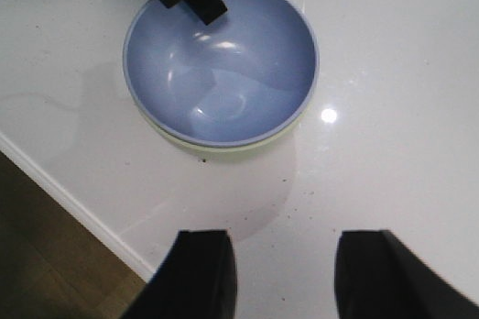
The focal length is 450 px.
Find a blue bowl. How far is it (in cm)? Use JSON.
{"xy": [223, 84], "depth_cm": 36.8}
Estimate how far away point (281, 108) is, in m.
0.34
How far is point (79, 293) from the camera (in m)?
0.99
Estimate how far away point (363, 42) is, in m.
0.42
